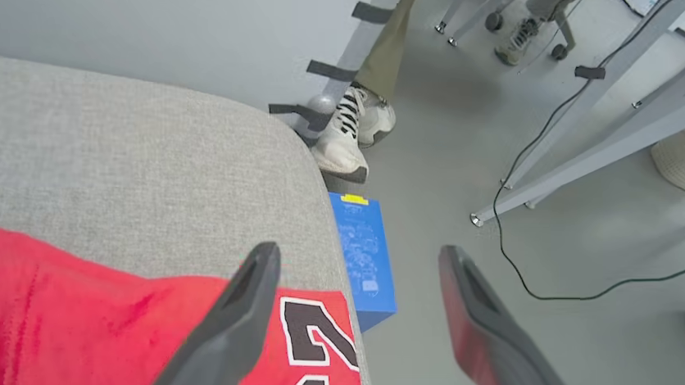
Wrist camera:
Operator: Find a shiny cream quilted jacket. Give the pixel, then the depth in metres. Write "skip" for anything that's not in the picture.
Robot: skip
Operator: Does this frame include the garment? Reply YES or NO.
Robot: YES.
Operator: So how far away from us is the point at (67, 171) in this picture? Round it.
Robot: 0.25 m.
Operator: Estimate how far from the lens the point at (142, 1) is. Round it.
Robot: 0.43 m.
